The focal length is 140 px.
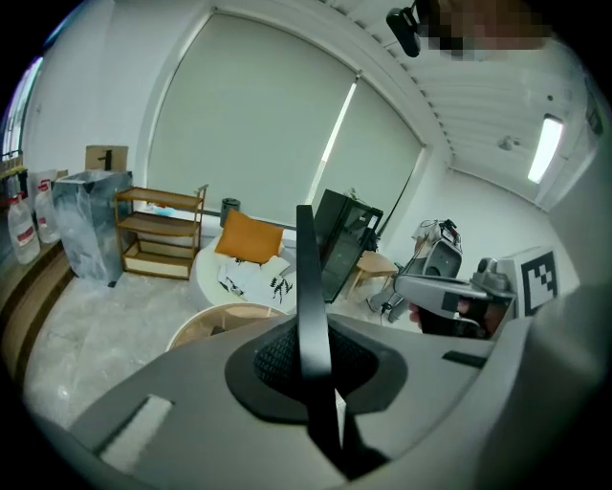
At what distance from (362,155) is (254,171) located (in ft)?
4.332

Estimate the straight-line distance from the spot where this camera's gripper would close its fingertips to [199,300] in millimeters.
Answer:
1020

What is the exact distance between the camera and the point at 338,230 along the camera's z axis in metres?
1.019

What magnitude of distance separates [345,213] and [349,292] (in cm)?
102.2

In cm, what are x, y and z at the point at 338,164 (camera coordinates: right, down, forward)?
(35.0, -93.4, 154.8)

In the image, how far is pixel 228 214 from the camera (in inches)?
47.27

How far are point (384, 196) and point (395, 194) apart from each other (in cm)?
27.9

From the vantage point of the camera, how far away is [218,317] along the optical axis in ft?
1.726

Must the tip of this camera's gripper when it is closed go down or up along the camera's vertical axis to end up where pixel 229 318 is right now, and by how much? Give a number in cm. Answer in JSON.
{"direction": "down", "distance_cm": 27.8}

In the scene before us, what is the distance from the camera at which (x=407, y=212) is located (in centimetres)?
226.8

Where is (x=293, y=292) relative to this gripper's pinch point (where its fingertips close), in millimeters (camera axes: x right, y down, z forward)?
(-127, 334, 1001)

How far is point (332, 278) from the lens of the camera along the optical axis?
48.99 inches

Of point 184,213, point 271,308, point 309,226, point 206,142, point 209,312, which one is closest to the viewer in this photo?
point 309,226

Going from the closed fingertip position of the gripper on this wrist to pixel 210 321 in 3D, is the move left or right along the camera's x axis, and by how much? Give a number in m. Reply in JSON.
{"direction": "left", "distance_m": 0.414}

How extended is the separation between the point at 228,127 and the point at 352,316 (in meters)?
2.178

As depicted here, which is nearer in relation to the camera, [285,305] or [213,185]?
[285,305]

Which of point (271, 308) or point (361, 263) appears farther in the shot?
point (361, 263)

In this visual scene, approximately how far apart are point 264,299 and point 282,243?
594 millimetres

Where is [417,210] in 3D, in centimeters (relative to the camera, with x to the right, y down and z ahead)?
(192.0, -59.4, 215.3)

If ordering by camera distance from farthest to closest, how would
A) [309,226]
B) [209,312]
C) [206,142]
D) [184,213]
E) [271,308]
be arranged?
[184,213] → [206,142] → [271,308] → [209,312] → [309,226]

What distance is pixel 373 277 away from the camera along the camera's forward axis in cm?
161.5

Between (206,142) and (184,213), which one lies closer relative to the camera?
(206,142)

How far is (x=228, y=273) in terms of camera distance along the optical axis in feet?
3.246

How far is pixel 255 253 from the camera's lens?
46.74 inches

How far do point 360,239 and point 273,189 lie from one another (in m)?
0.997

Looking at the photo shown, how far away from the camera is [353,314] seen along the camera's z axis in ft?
4.704

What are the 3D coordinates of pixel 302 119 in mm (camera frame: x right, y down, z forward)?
(-54, -1226, 1159)
